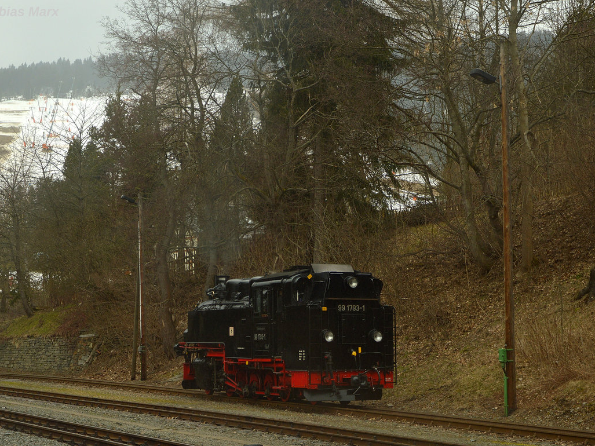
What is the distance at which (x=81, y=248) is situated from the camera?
35470mm

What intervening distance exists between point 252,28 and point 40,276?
26.9m

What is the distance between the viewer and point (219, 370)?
17451mm

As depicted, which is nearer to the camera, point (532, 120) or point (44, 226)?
point (532, 120)

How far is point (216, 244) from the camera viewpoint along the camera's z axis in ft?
91.0

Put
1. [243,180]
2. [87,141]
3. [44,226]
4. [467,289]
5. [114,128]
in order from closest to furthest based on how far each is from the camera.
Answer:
[467,289]
[243,180]
[114,128]
[44,226]
[87,141]

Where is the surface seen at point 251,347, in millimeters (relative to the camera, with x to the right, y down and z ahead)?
(-1166, 3184, 15297)

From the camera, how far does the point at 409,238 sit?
25833 millimetres

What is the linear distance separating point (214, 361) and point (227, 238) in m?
10.9

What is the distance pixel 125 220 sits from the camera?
34.7 m

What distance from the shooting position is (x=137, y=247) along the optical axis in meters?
32.8

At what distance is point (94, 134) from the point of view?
40.2 meters

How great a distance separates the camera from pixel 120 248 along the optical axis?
1321 inches

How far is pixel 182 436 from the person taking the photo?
35.9 ft

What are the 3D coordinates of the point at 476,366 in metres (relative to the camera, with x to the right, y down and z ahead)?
(4.73, 3.80, 15.76)

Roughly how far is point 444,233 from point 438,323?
6325mm

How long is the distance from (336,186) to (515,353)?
39.1ft

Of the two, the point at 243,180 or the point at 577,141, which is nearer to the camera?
the point at 577,141

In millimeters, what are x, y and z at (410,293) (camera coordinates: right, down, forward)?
(4035, 2533, 21343)

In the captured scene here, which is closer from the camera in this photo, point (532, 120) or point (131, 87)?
point (532, 120)

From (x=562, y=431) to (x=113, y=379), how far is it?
23.4 m

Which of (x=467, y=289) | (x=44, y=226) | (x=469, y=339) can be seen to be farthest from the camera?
(x=44, y=226)

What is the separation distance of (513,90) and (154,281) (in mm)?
21503
